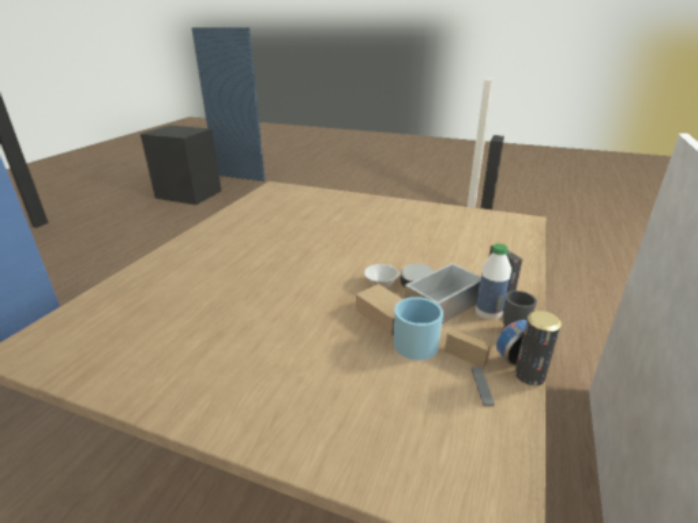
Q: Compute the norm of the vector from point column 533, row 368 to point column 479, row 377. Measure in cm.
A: 9.5
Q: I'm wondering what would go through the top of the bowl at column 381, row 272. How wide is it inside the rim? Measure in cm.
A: 8.1
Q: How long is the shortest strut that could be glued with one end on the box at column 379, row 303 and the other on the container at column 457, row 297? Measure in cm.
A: 2.4
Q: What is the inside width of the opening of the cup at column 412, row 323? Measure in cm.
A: 8.3
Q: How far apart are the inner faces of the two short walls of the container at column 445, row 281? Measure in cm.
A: 14.8
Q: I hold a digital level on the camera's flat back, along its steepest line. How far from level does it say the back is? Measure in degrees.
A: 61
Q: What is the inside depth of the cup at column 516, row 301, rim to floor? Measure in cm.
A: 8.0
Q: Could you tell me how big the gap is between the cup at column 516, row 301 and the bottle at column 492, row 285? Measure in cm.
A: 2.2
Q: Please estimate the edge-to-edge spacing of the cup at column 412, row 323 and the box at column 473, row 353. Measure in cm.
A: 1.3
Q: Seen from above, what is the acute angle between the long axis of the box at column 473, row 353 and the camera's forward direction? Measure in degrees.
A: 52
